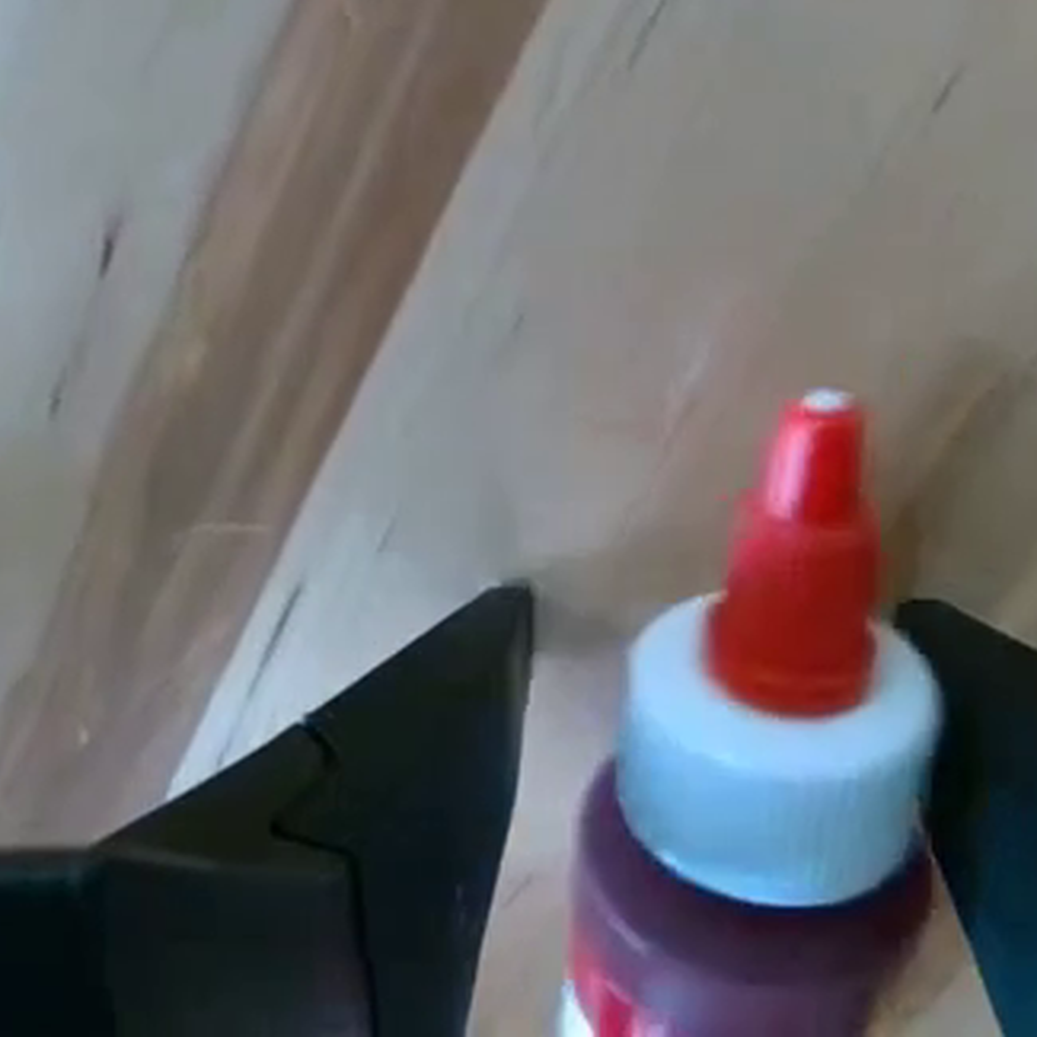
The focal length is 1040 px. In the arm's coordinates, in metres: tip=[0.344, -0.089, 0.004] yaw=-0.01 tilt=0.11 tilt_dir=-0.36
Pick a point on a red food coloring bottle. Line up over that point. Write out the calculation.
Red food coloring bottle: pixel (783, 767)
Where the gripper would land: (727, 651)
Offset right in the picture ≈ -0.001 m
Offset up in the picture ≈ 0.006 m (measured in the arm's xy plane; from this camera angle, the point appears below the landing spot)
Picture right, in the arm's axes = (cos(yaw), sin(yaw)) = (cos(-0.01), sin(-0.01)) = (1.000, -0.010)
Picture up, in the arm's axes = (-sin(yaw), cos(yaw)) = (0.010, 1.000)
Move = offset right * picture right + offset up * picture up = -0.001 * (1.000, -0.010) + 0.006 * (0.010, 1.000) = (-0.001, 0.006) m
Goal = tip + move = (0.344, -0.089) + (-0.001, 0.006) = (0.343, -0.083) m
Length of the move = sqrt((-0.001)^2 + 0.006^2) = 0.006 m
Lined up to begin with (within 0.02 m)? 0.006 < 0.02, so yes
